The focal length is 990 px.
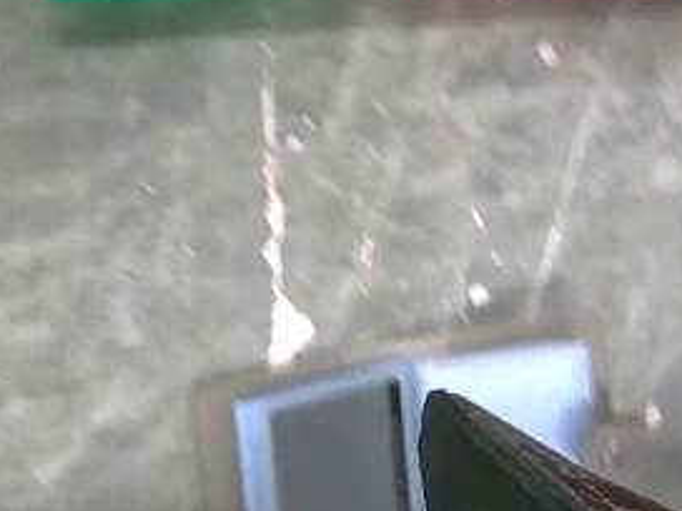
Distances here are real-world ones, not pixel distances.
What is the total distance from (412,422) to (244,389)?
6.4cm

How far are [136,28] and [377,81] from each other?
0.294 feet

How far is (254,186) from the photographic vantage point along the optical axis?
33.3cm

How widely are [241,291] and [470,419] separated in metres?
0.20

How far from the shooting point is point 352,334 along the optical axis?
0.36 metres

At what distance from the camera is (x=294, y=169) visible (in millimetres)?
340

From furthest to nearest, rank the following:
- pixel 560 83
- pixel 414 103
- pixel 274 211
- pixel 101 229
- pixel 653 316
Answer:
pixel 653 316
pixel 560 83
pixel 414 103
pixel 274 211
pixel 101 229

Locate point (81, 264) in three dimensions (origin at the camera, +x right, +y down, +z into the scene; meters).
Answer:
(-0.083, 0.003, 0.306)

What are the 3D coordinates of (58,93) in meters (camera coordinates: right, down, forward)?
(-0.087, -0.050, 0.298)

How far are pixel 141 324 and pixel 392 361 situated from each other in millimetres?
98

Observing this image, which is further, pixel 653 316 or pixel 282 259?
pixel 653 316

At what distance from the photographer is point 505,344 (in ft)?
1.28

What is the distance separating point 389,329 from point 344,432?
43 mm

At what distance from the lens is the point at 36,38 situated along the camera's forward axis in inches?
11.52

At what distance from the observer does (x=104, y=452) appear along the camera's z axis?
0.32 metres

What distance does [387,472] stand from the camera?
13.97 inches

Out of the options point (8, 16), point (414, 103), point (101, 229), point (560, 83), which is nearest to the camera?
point (8, 16)

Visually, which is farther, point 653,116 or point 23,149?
point 653,116

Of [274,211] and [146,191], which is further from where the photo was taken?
[274,211]

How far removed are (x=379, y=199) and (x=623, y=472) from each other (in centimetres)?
16.6

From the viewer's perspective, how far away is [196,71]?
0.32 metres

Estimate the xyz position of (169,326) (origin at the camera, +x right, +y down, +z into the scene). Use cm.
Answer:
(-5.7, 2.4, 32.2)

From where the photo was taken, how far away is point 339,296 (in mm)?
353
